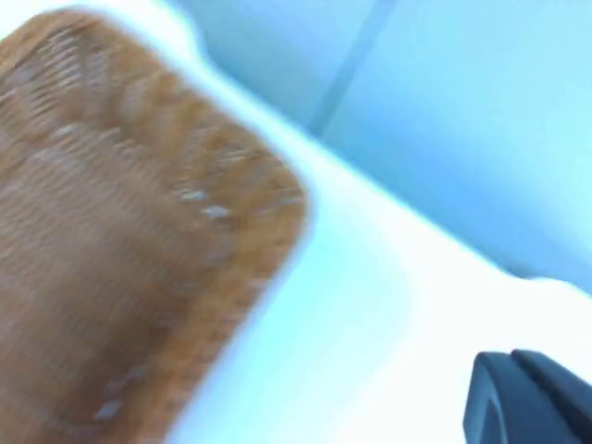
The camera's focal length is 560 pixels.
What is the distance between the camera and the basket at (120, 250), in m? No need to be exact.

Approximately 0.42 m.

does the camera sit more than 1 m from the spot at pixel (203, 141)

No

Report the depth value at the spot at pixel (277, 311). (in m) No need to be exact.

Roughly 0.44 m from the viewpoint.

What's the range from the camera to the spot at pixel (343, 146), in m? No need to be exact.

0.58 m from the camera.

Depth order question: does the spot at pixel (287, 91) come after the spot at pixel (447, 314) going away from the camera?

Yes

